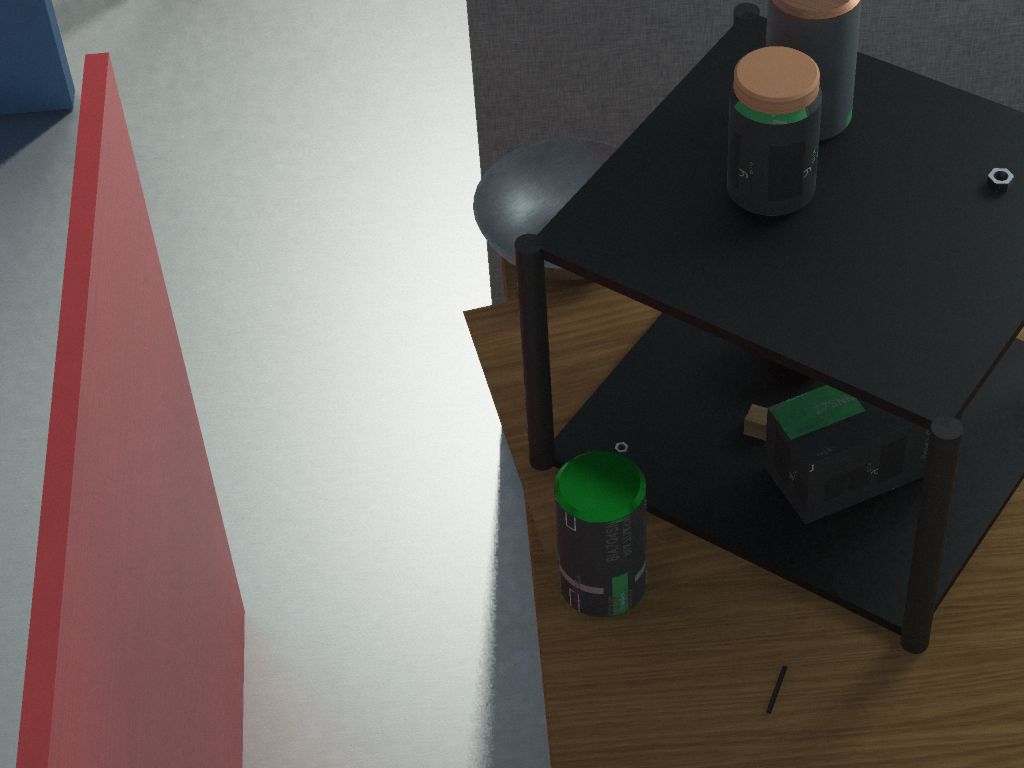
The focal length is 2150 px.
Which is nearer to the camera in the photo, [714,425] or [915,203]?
[915,203]

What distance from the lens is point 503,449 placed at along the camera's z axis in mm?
2529

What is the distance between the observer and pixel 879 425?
63.42 inches

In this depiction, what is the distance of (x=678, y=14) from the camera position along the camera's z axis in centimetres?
210.3

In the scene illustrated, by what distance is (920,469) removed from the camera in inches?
65.25

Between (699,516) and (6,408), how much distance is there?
1.228 meters

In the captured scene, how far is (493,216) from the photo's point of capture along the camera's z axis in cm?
186.5

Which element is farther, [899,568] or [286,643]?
[286,643]

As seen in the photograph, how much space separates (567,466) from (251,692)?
34.57 inches

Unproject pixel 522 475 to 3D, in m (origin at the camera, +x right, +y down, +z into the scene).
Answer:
(0.008, 0.073, 1.702)

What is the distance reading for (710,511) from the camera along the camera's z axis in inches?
65.18

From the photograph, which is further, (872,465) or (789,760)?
(872,465)

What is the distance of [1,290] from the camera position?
275.2 cm

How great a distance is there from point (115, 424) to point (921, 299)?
632 millimetres

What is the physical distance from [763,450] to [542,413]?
7.16 inches

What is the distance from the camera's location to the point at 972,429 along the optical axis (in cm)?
169.7

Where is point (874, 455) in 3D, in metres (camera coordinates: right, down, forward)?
(0.273, 0.054, 1.617)
